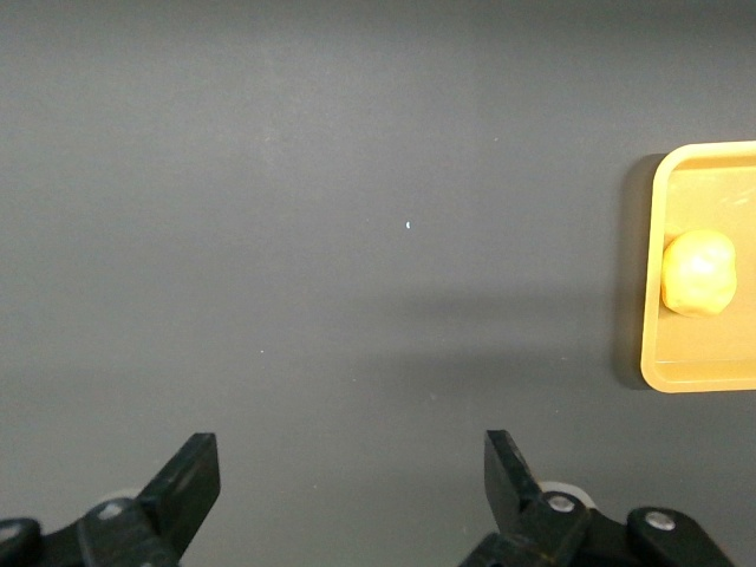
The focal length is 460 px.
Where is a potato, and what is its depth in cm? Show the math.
Location: (701, 274)
Edges: (698, 229), (698, 314)
Size in the image = 314 - 229 = 85 px
Physical size ~ 8.6 cm
Distance = focal length * physical size / size in the image = 460 * 8.6 / 85 = 46.5 cm
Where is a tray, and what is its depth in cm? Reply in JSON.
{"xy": [652, 356], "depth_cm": 49.2}
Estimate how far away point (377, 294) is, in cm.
50.6
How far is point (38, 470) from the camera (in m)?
0.56
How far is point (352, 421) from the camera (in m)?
0.54
